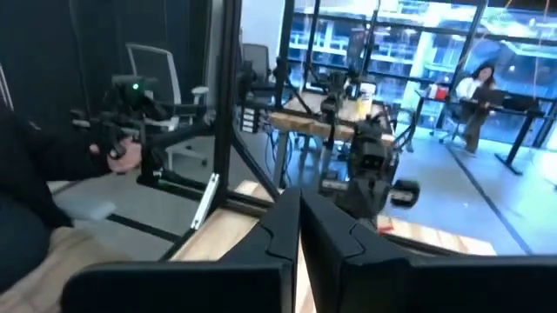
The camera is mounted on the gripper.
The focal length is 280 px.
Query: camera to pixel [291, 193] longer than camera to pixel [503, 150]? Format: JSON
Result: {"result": false}
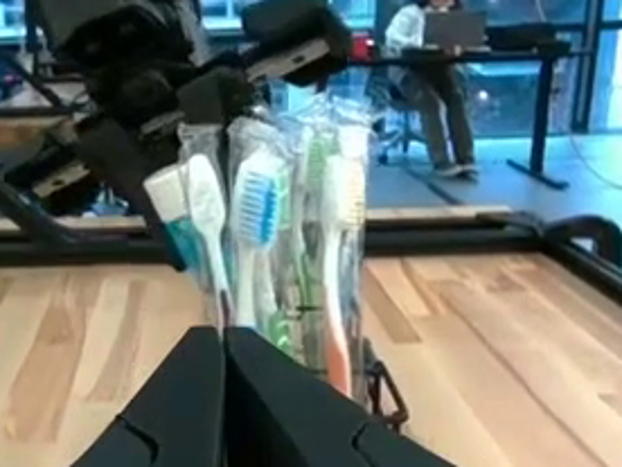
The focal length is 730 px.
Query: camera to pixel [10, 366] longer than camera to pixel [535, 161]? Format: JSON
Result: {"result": false}
